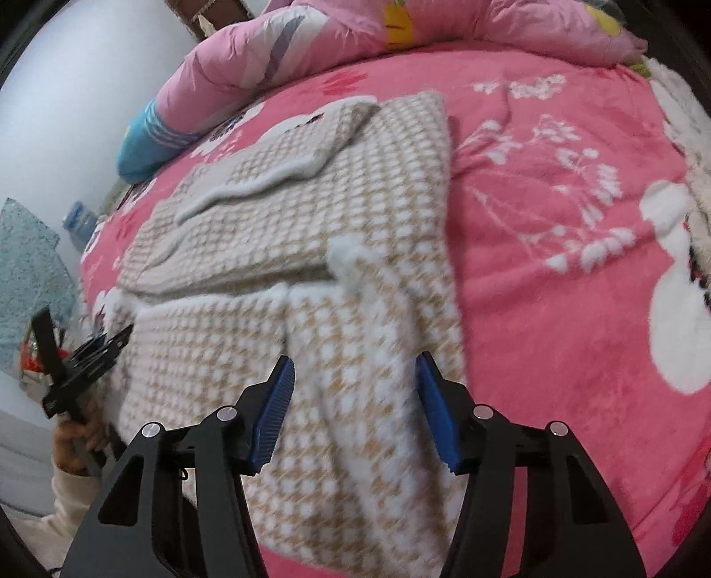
Tell me which of pixel column 245, row 137 and the pink blanket at column 555, row 266 sits nearer to the lens.
pink blanket at column 555, row 266

Say which is more distant from the camera: the sweater at column 310, row 231 or pixel column 570, row 336.
sweater at column 310, row 231

At what distance from the camera does pixel column 337, row 282 appear in centimetres? Number only.
15.6

Compute the depth of pixel column 408, row 215 in camera coordinates. [centimetres] Number only.
14.7

Calculate the distance from the sweater at column 310, row 231 to the pink blanket at column 555, row 266. [centimetres] Number only.
15.2

Estimate the camera's range to pixel column 199, row 226. [centimetres] Number only.
22.8

What is the depth value of pixel column 218, row 191 in centimetres? Number only.
23.6

Find the distance between pixel column 156, row 300 and the camera. [centimetres] Number only.
24.4

